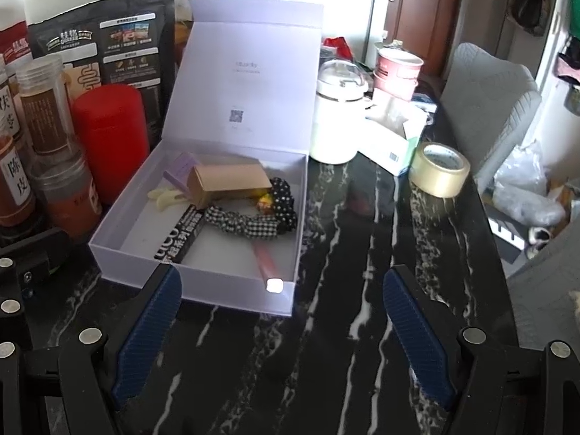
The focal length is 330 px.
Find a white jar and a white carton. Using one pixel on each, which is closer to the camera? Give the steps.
White jar: at (340, 108), depth ≈ 48.1 cm
White carton: at (394, 125), depth ≈ 53.5 cm
Compare the depths: 48.1 < 53.5
Closer: white jar
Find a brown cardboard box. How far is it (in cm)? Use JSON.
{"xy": [210, 182], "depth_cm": 38.5}
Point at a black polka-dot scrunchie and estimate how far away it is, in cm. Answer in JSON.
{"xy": [284, 220], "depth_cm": 38.5}
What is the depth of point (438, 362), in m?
0.071
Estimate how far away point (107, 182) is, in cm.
39.5
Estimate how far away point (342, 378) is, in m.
0.265
